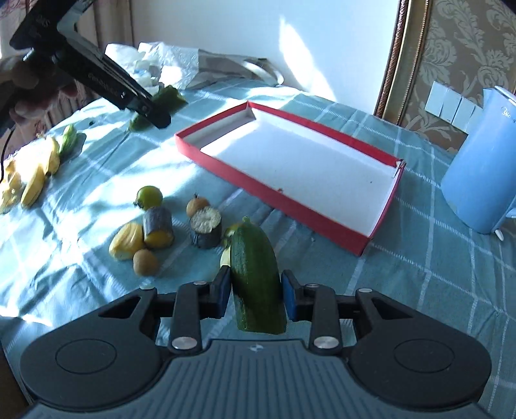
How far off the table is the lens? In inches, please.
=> 8.7 inches.
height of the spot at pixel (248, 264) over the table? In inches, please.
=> 4.0 inches.
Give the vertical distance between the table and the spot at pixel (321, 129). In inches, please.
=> 1.0 inches.
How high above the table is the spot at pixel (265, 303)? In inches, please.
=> 3.8 inches.
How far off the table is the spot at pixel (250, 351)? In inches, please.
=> 6.2 inches.
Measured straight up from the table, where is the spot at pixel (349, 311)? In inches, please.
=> 5.3 inches.
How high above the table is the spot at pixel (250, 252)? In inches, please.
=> 4.1 inches.
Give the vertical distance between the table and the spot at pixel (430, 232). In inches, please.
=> 0.0 inches.
